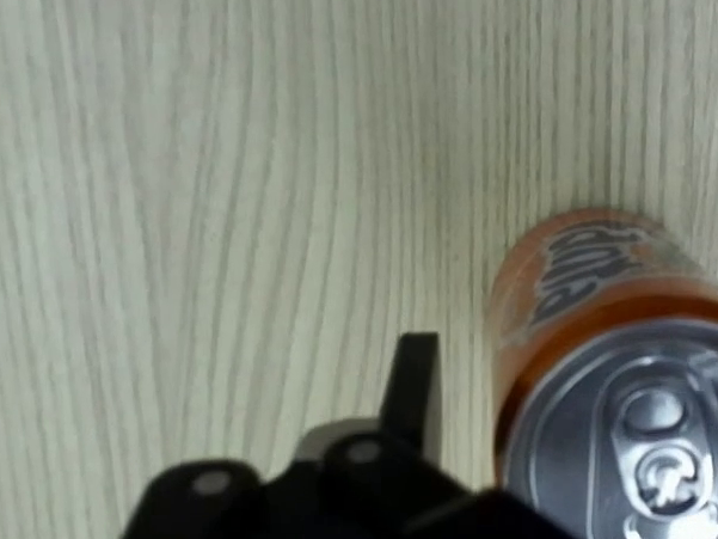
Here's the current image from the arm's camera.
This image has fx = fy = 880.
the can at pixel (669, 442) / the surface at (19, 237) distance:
18.8cm
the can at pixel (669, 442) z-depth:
13.0cm
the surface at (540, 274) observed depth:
17.8cm
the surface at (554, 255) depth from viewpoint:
18.5cm
